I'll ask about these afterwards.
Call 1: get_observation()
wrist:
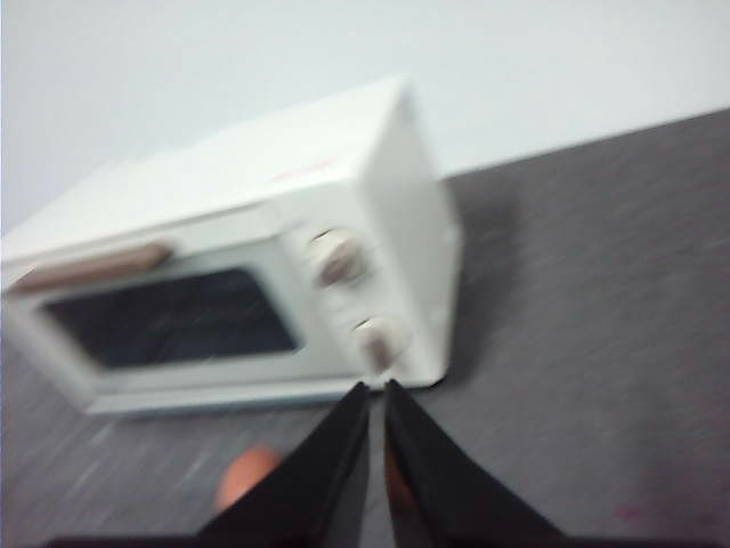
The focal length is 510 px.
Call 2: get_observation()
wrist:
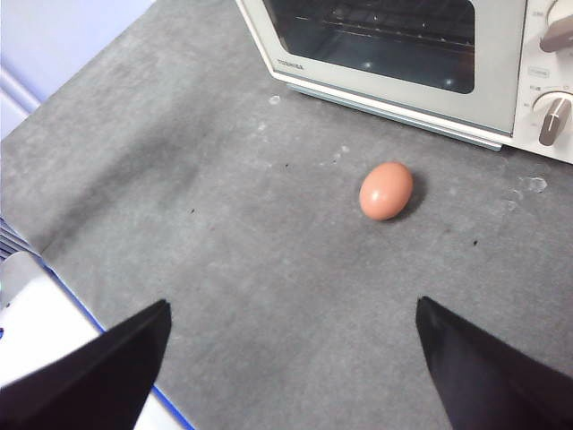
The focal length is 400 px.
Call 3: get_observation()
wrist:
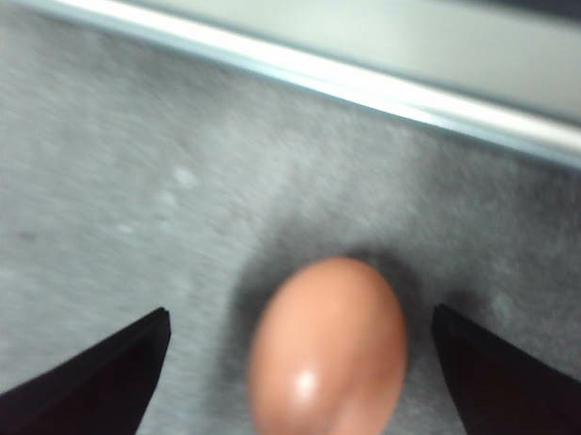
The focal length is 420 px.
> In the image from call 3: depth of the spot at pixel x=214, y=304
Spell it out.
Sixteen centimetres.
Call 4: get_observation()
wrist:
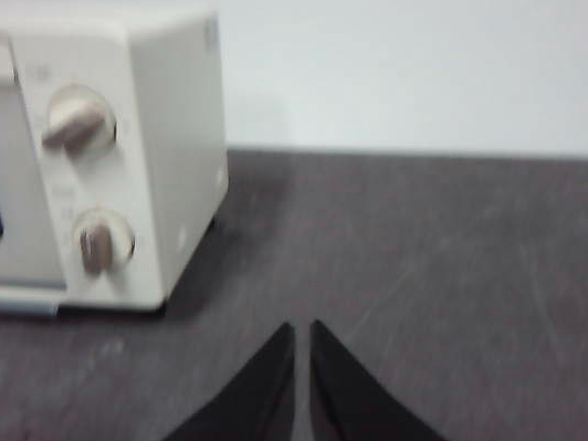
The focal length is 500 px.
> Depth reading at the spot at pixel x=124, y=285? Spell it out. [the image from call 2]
Forty-four centimetres.
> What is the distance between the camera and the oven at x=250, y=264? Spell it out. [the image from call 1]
Thirty-six centimetres.
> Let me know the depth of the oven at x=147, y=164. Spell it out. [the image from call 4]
Twenty-nine centimetres.
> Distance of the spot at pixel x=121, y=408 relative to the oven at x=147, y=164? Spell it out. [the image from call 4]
Fourteen centimetres.
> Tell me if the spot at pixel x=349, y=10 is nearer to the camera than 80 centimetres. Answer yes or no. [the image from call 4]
Yes.
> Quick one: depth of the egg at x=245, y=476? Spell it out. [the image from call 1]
Thirty-six centimetres.
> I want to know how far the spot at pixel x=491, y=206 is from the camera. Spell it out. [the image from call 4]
Fifty-six centimetres.
